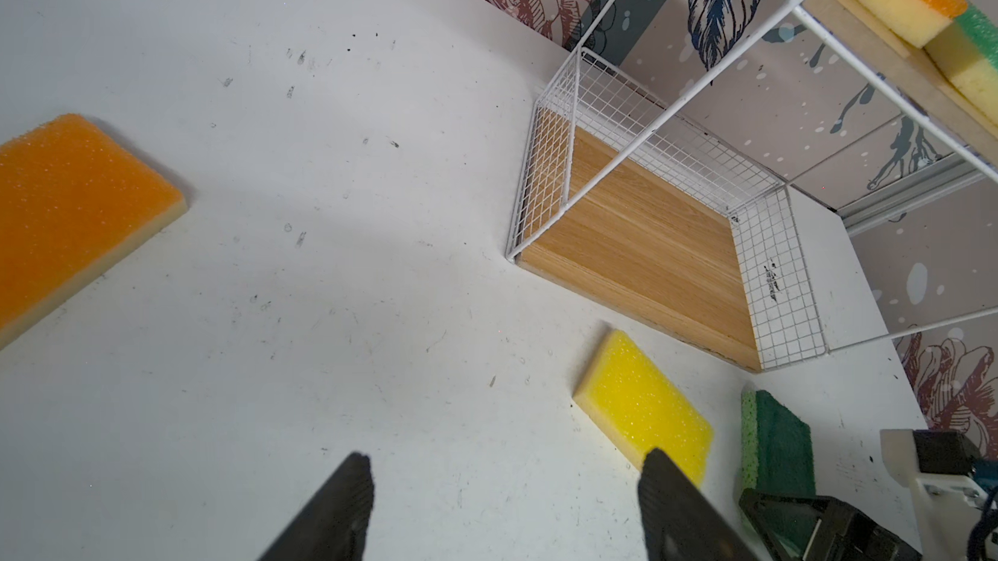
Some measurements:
Which vertical line of a 3x3 composition grid lies farther from the orange sponge seen at (41, 212): left or right? Answer: right
In a left-right flipped copy of this picture, which side would the yellow sponge seen at (629, 396) be on relative to the orange sponge seen at (41, 212), left or right? Answer: left
If a cord tied at the lens exactly reached the green sponge seen at (778, 466), would it be too short for the orange sponge seen at (41, 212)? Answer: no
If the orange sponge seen at (41, 212) were moved to exactly where the yellow sponge seen at (629, 396) is, would it look bigger in the photo? Answer: no
